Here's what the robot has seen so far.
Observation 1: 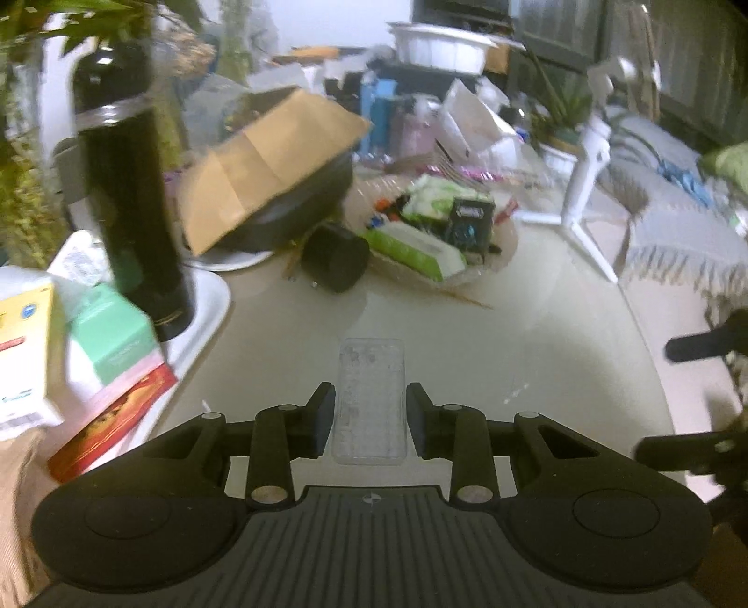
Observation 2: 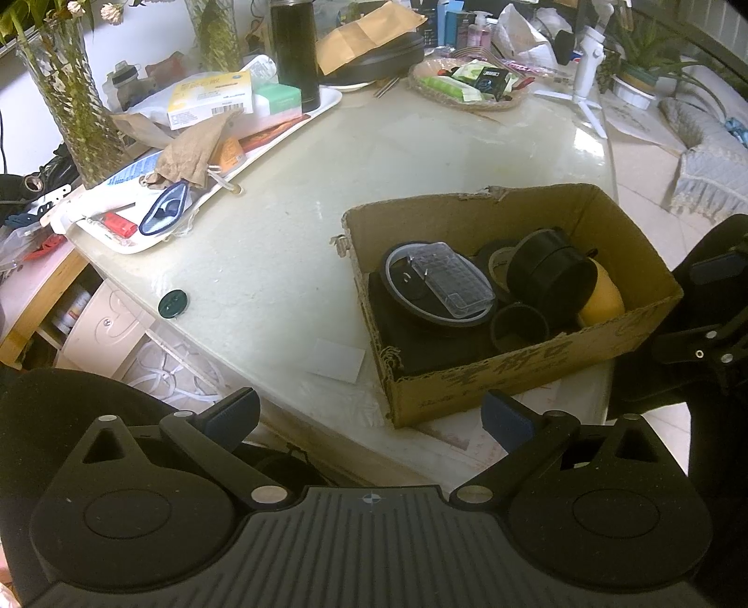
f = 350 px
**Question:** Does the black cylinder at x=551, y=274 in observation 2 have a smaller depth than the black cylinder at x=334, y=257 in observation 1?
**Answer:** yes

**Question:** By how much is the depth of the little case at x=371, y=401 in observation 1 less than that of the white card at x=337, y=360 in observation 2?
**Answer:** 10.4 centimeters

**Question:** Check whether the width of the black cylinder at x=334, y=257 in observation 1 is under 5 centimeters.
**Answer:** no

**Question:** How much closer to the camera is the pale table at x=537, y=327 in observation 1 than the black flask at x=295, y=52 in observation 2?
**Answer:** 8.2 centimeters

